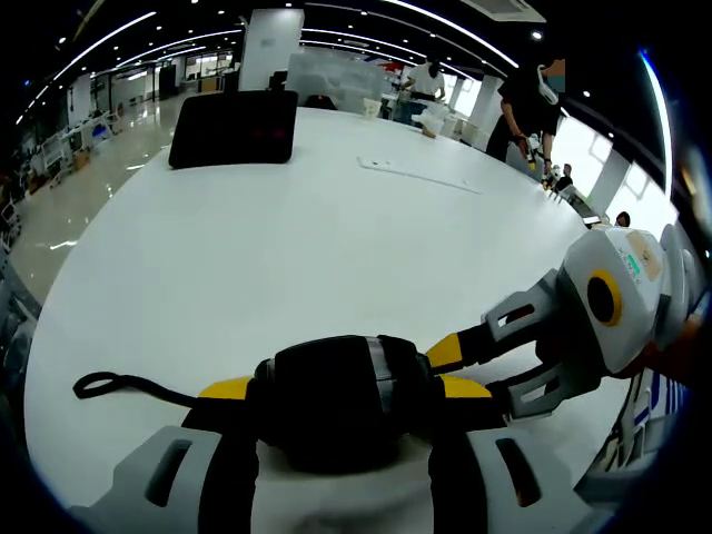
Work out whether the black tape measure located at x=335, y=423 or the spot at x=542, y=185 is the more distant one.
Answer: the spot at x=542, y=185
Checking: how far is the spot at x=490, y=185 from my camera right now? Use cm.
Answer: approximately 59.0 centimeters
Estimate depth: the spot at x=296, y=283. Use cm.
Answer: approximately 21.3 centimeters
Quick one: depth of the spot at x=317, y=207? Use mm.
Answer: approximately 300 millimeters
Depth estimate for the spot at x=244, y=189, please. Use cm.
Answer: approximately 30.2 centimeters
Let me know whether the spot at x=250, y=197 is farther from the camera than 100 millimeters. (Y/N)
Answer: Y
